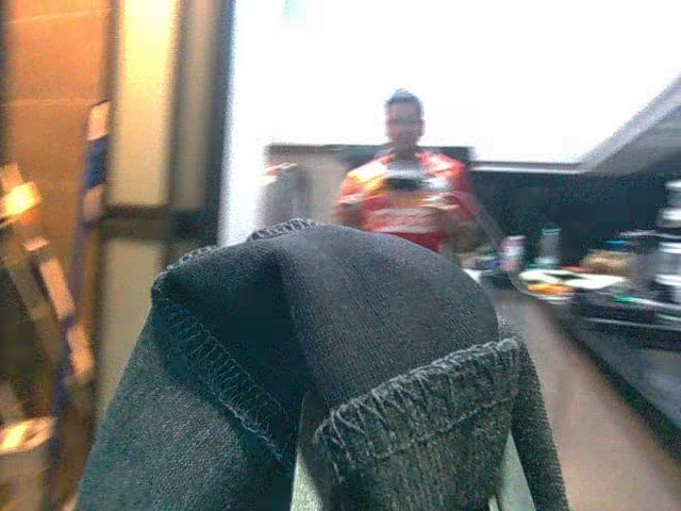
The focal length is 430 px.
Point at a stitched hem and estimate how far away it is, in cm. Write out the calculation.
Location: (419, 405)
Edge pixels: (321, 451), (519, 359)
Size in the image = √((519 − 321)² + (451 − 359)²) = 218 px
Actual size ≈ 3.5 cm
Depth = focal length × actual size / size in the image = 430 × 3.5 / 218 = 6.9 cm
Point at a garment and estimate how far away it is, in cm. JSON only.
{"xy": [360, 318], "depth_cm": 7.6}
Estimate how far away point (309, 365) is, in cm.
7.6
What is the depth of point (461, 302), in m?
0.08
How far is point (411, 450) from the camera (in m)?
0.06
